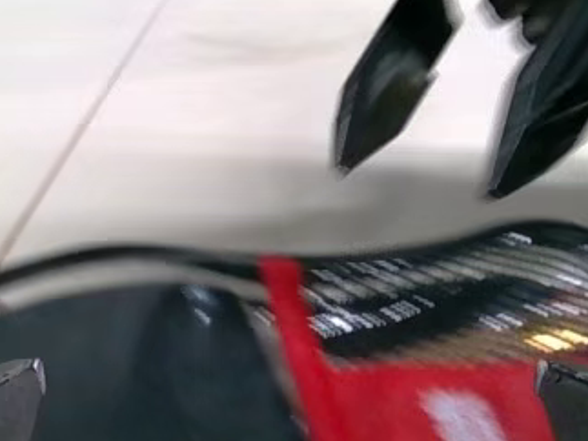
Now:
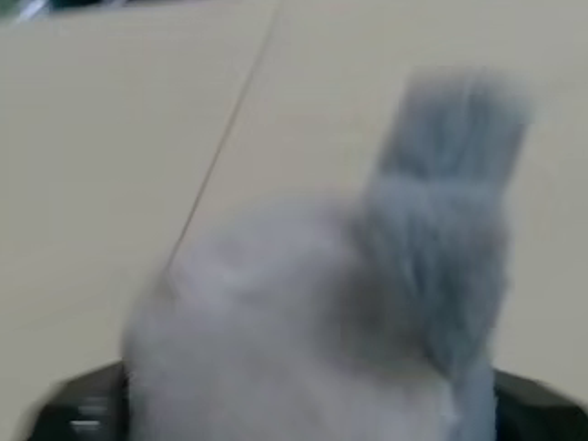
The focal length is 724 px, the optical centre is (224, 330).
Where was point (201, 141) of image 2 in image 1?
[117, 43]
